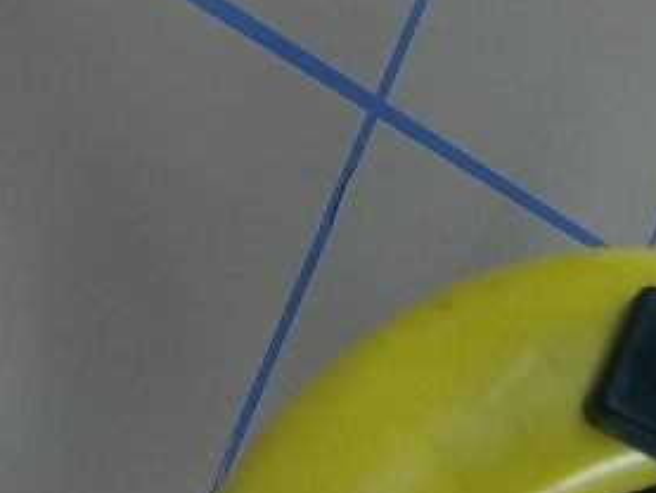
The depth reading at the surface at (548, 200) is 802 mm.
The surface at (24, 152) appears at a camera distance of 464 mm.
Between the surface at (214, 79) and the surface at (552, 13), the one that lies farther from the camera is the surface at (552, 13).
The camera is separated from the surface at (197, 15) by 511 mm.
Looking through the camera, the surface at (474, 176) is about 724 mm away.
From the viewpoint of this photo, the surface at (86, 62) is 472 mm away.
